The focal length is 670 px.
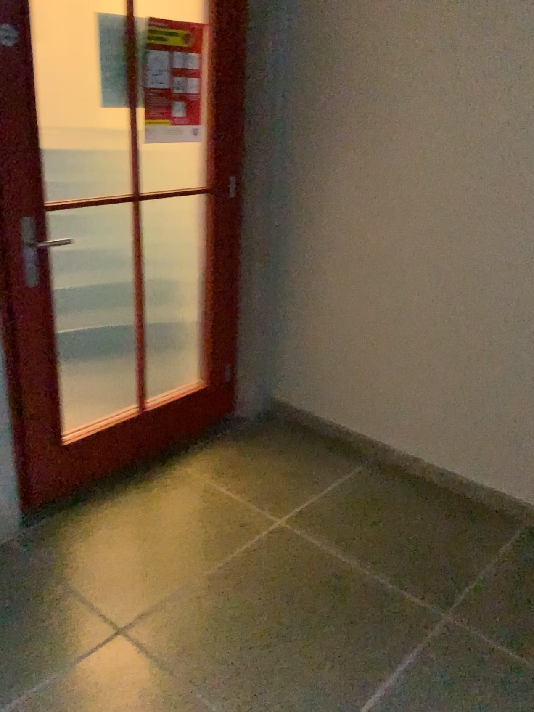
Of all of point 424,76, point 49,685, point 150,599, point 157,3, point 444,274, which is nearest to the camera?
point 49,685

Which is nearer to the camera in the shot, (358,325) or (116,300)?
(116,300)

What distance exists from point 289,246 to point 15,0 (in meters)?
1.44

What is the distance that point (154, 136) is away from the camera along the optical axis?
2.49 m

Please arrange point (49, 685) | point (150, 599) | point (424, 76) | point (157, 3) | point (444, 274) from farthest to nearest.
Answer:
point (157, 3) > point (444, 274) > point (424, 76) > point (150, 599) > point (49, 685)

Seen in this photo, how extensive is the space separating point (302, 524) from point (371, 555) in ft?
0.94

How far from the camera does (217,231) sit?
9.59 feet

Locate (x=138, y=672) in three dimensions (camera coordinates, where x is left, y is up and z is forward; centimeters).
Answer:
(35, -86, 184)

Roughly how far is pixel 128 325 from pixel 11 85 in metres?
0.95

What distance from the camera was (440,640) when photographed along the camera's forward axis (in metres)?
2.00

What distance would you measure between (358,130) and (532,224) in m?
0.78

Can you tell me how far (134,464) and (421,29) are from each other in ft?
6.59

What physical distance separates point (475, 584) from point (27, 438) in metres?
1.63

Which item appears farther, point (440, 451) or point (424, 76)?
point (440, 451)

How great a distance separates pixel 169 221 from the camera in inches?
120

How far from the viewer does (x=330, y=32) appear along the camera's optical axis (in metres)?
2.58

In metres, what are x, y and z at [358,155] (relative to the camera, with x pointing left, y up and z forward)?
(-0.36, 0.80, 2.64)

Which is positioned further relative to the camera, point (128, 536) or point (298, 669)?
point (128, 536)

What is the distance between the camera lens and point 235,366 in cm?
326

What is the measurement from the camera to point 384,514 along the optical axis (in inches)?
101

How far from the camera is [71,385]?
2524mm

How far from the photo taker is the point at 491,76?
7.31ft

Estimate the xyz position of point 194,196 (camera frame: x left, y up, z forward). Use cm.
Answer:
(30, 67, 280)
